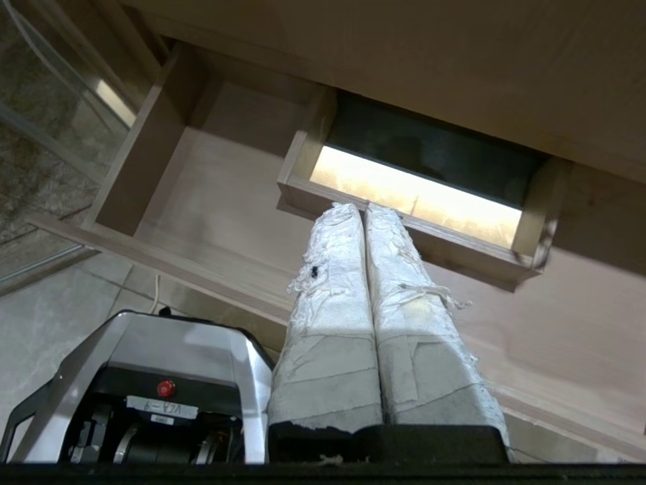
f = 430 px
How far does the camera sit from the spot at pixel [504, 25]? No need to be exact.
It's 17 inches away.
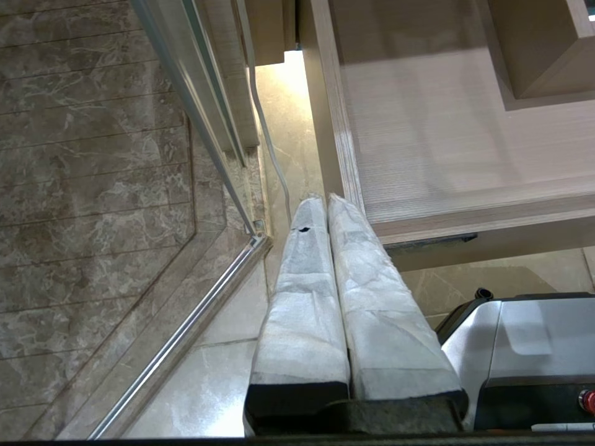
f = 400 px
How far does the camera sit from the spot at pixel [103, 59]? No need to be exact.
It's 31 inches away.
